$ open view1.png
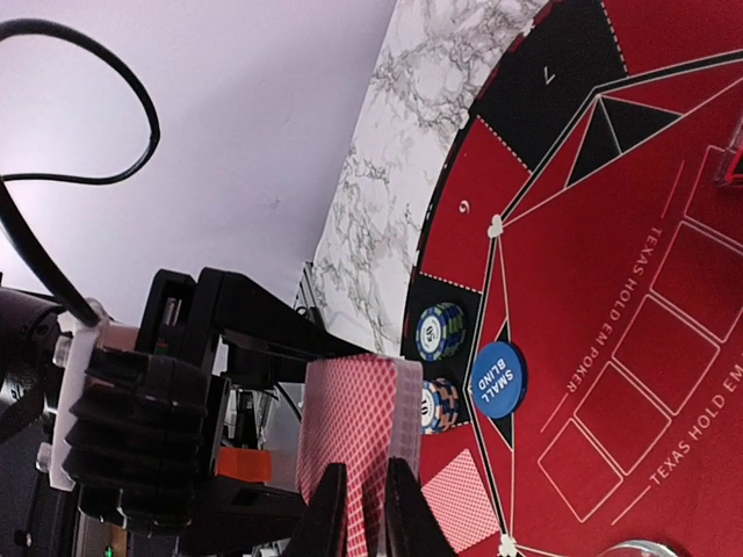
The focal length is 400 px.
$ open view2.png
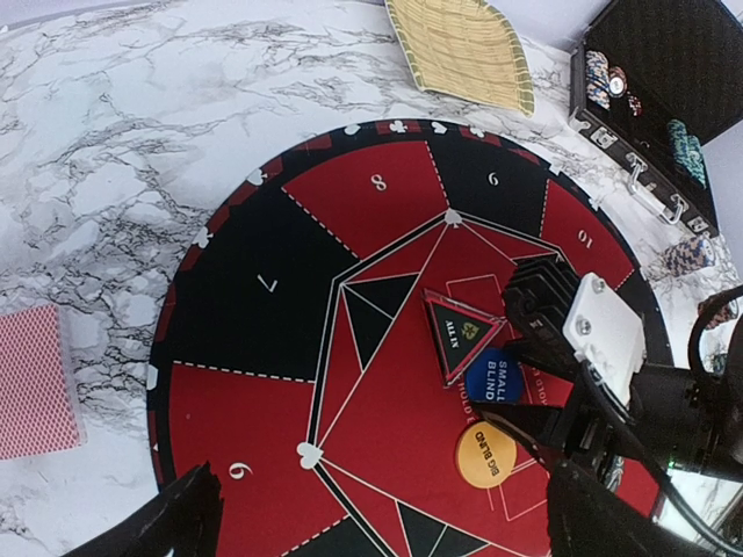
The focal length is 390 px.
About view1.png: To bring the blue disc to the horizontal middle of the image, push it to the left.
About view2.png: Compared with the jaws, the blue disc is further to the right in the image.
